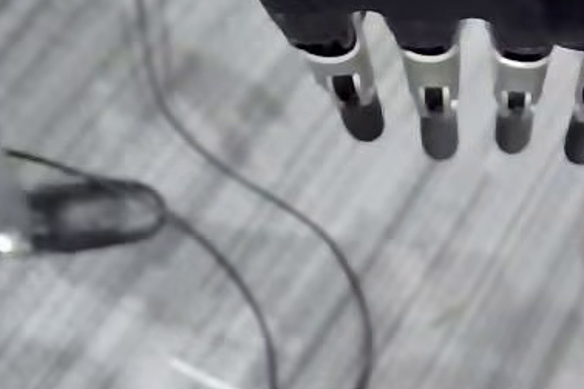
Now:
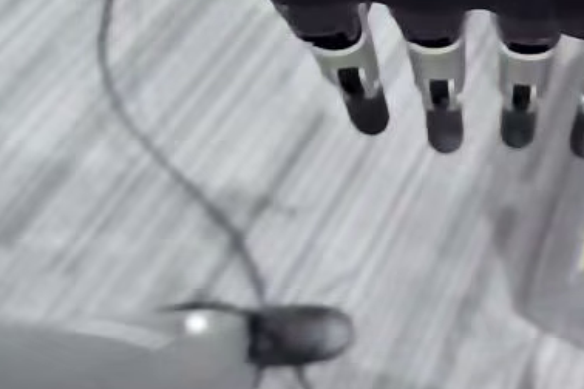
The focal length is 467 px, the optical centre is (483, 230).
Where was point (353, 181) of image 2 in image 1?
[469, 217]
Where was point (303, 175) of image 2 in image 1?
[425, 208]
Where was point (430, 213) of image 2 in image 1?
[535, 253]
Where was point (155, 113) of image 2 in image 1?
[296, 137]
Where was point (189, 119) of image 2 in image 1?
[326, 145]
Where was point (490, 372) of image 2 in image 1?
out of view
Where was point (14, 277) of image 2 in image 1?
[166, 294]
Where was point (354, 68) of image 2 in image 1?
on the gripper
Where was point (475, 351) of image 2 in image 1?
out of view
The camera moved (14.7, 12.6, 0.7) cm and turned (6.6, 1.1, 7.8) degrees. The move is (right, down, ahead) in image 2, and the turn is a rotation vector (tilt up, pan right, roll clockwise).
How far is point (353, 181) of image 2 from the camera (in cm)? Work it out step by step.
Same point in image 1: (469, 217)
Lens distortion: small
Without the rotation = (469, 217) rotated by (-6.6, -1.1, -7.8) degrees = (462, 273)
Parallax in x = 462 - 353 = 109 px
Pixels from centre = 462 - 483 = -21 px
Depth = (focal length × move right - pixels from centre × move ahead) / parallax = (467 × 14.7 - (-21) × 0.7) / 109 = (6864.9 - (-14.7)) / 109 = 6879.6 / 109 = 63.1 cm
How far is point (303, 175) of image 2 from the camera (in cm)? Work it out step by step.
Same point in image 1: (425, 208)
Lens distortion: small
Without the rotation = (425, 208) rotated by (-6.6, -1.1, -7.8) degrees = (417, 270)
Parallax in x = 417 - 303 = 114 px
Pixels from centre = 417 - 483 = -66 px
Depth = (focal length × move right - pixels from centre × move ahead) / parallax = (467 × 14.7 - (-66) × 0.7) / 114 = (6864.9 - (-46.2)) / 114 = 6911.1 / 114 = 60.6 cm
